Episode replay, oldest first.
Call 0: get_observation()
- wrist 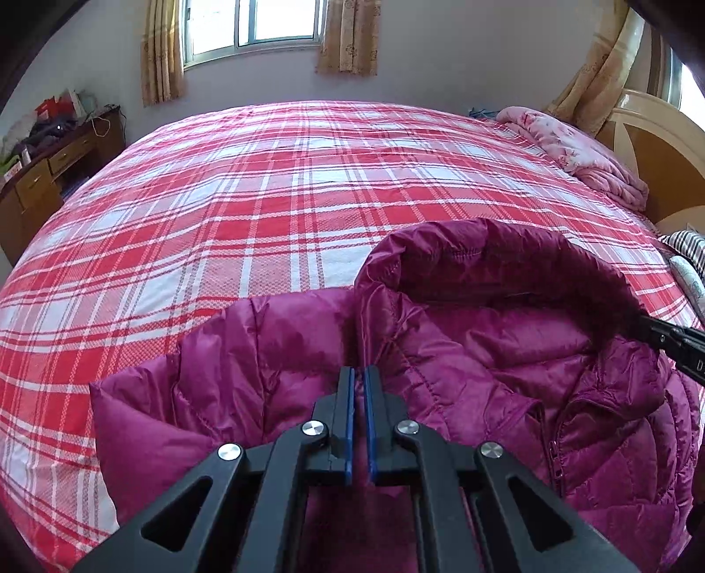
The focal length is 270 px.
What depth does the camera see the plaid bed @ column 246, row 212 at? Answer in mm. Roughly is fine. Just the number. 244
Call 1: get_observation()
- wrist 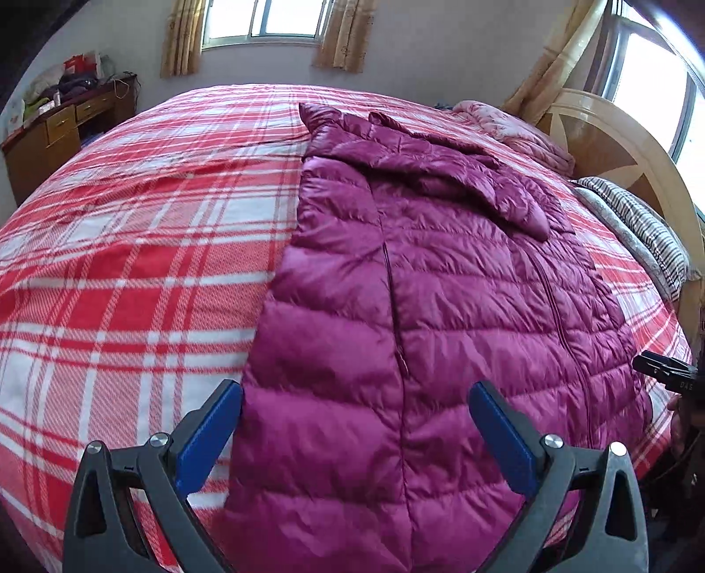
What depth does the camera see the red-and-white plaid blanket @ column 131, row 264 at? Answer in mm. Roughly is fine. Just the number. 134
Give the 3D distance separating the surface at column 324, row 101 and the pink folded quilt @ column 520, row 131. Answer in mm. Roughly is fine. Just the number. 830
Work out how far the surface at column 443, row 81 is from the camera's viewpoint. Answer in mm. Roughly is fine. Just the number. 1579
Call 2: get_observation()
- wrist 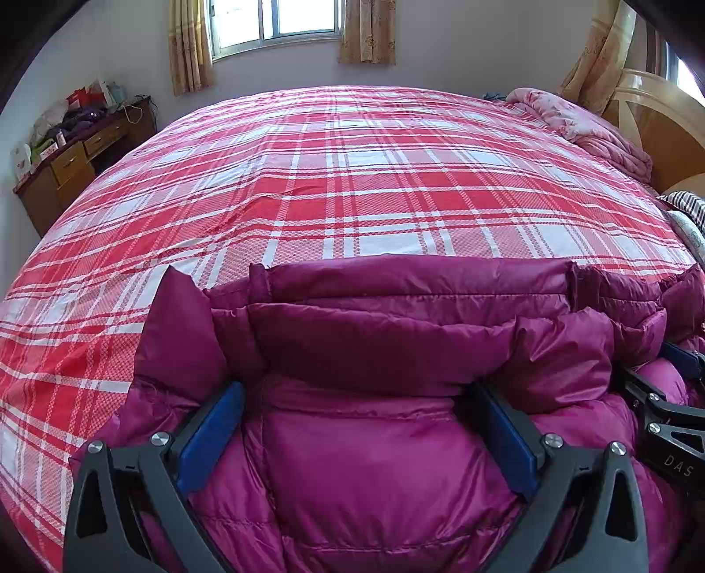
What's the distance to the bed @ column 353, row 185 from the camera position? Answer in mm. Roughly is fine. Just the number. 227
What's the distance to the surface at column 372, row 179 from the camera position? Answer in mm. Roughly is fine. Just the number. 236
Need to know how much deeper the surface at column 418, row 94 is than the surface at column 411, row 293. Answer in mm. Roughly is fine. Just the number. 570
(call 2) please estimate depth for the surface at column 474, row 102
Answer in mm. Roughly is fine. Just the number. 701
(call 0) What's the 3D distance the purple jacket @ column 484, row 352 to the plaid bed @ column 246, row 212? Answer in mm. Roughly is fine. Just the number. 239
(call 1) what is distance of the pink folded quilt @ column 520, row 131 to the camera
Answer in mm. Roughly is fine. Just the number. 819
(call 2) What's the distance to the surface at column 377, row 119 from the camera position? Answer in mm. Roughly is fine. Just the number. 398
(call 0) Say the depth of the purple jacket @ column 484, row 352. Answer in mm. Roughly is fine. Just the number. 126
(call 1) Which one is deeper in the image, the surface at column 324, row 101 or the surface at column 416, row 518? surface at column 324, row 101
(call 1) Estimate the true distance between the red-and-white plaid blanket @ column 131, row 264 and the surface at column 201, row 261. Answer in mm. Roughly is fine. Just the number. 54
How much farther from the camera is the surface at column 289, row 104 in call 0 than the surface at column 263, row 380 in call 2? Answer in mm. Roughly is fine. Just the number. 620
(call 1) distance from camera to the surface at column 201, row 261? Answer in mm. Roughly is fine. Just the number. 150
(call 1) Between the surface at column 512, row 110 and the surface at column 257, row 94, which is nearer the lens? surface at column 257, row 94
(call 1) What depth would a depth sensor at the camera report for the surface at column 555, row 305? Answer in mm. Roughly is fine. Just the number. 176
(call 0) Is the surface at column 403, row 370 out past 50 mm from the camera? Yes
